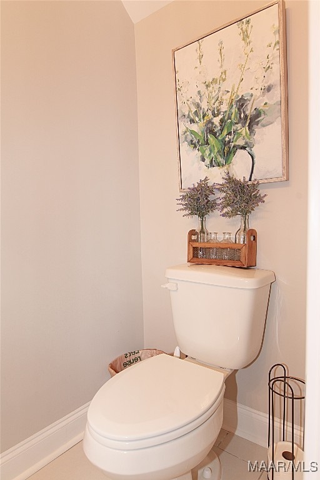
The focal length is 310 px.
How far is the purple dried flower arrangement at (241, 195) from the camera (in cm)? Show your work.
Edges: (218, 196), (266, 196)
Physical span ≈ 20.5 cm
Apparent span = 266 - 218 = 48 px
Depth = focal length × physical span / apparent span = 310 × 20.5 / 48 = 132.4 cm
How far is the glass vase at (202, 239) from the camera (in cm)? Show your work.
Edges: (203, 217), (203, 258)
Physical span ≈ 19.7 cm
Apparent span = 258 - 217 = 41 px
Depth = focal length × physical span / apparent span = 310 × 19.7 / 41 = 149.0 cm
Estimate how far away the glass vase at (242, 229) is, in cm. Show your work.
Edges: (246, 215), (238, 243)
Physical span ≈ 13.0 cm
Apparent span = √((246 - 238)² + (243 - 215)²) = 29 px
Depth = focal length × physical span / apparent span = 310 × 13.0 / 29 = 139.0 cm
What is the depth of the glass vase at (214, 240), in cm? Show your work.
Edges: (213, 232), (213, 258)
Physical span ≈ 12.7 cm
Apparent span = 258 - 232 = 26 px
Depth = focal length × physical span / apparent span = 310 × 12.7 / 26 = 151.4 cm
